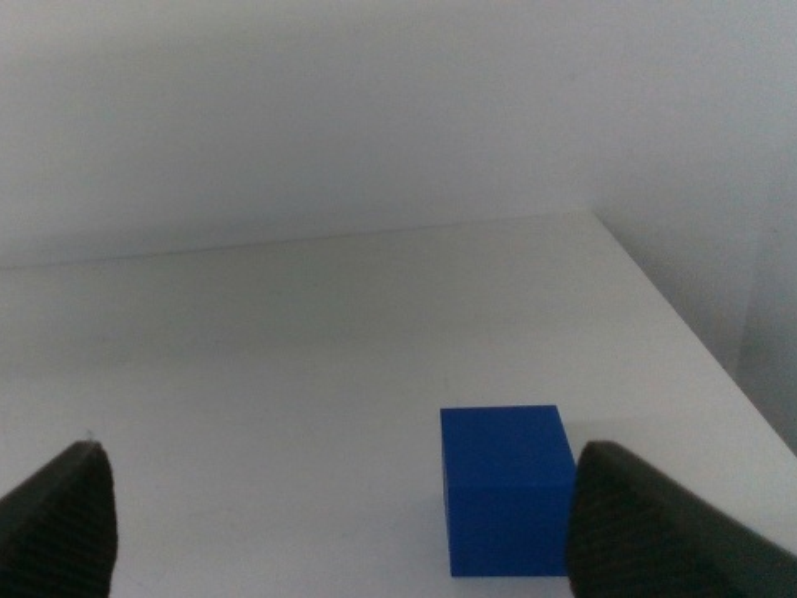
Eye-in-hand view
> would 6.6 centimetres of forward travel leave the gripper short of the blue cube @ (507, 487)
yep
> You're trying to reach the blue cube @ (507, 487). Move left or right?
right
